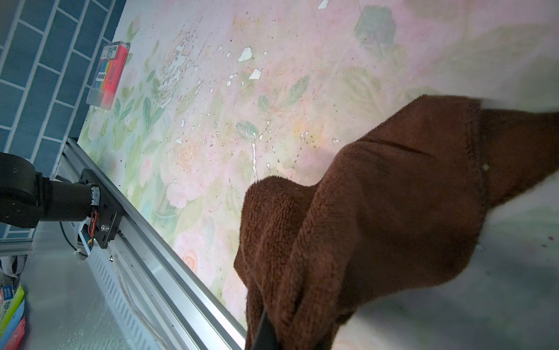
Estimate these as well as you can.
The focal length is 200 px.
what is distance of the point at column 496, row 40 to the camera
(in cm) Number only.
12.8
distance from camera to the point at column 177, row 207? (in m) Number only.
0.263
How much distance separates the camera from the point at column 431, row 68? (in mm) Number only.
144
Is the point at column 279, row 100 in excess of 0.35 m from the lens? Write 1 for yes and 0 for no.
0
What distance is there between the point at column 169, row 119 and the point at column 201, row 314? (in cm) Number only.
25.7
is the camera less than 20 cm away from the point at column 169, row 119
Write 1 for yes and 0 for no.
0
